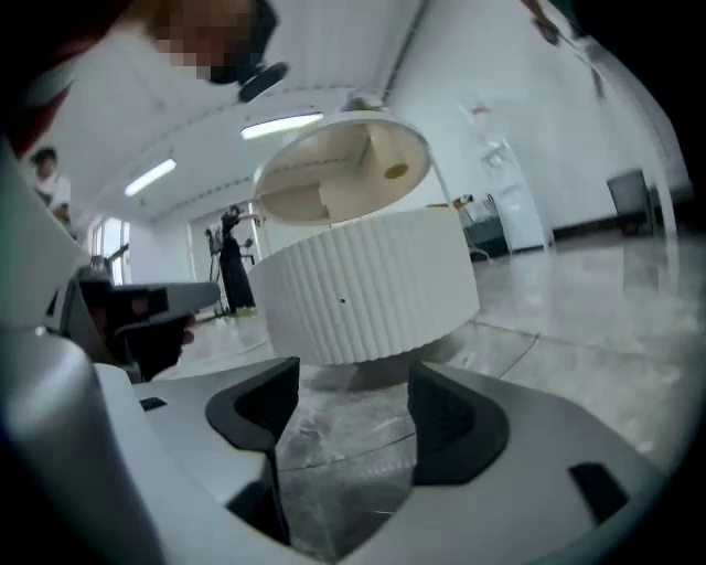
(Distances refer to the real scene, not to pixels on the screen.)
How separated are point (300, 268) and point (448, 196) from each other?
1.365 ft

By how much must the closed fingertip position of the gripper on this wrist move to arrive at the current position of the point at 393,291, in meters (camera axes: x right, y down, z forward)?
(0.044, -0.044, 0.044)

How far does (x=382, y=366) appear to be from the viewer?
245 millimetres

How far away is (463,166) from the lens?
133.7 cm

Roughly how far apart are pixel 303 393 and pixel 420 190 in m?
2.584

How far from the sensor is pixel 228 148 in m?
2.062

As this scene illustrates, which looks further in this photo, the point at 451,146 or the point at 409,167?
the point at 451,146

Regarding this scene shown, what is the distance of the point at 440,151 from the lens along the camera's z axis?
4.968 ft

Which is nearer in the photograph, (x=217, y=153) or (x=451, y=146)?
(x=451, y=146)

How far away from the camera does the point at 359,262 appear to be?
0.487 feet

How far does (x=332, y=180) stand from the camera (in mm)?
488

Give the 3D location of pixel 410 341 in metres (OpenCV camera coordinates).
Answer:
(0.056, 0.058, 0.153)

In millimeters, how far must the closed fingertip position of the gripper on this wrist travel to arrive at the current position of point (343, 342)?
52

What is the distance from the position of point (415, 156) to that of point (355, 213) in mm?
414

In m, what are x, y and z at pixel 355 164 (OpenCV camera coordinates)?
(0.008, -0.349, 0.439)

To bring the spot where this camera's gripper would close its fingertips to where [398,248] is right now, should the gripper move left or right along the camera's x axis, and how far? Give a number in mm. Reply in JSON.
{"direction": "right", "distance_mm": 49}

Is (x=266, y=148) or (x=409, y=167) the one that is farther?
(x=266, y=148)

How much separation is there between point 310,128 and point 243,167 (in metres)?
3.846

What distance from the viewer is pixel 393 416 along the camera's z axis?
14.3 centimetres

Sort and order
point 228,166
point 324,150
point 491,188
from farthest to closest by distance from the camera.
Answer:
1. point 228,166
2. point 491,188
3. point 324,150

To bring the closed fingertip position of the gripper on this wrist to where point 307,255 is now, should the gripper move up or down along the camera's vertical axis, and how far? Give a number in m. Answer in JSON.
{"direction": "up", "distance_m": 0.078}

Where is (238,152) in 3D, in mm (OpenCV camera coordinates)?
(-2106, -2386, 2264)

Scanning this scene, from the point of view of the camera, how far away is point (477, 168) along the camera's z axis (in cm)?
121.1

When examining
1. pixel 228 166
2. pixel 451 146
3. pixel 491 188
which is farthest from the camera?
pixel 228 166

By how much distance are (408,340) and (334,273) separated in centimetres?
9.6

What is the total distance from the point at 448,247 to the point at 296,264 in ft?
0.524

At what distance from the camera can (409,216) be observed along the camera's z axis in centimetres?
15.0
